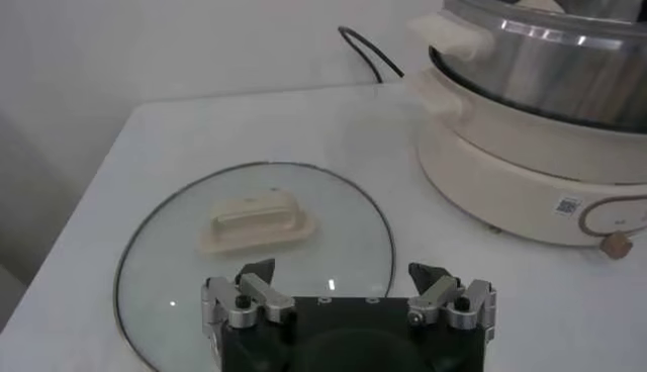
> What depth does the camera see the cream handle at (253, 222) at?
13.0in
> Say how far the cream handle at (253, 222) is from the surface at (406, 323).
8.6in
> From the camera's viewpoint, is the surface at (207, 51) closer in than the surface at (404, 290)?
No
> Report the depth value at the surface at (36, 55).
20.5in
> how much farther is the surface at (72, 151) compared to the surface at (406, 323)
19.1in
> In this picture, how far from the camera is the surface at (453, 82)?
13.1in
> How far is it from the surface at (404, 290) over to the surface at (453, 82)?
8.4in
